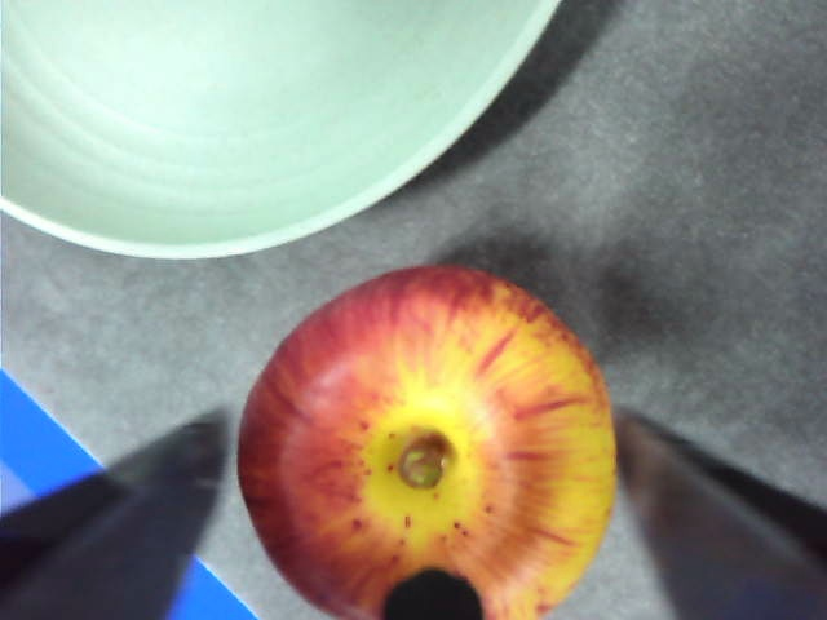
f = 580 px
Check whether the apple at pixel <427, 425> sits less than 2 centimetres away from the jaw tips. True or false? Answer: False
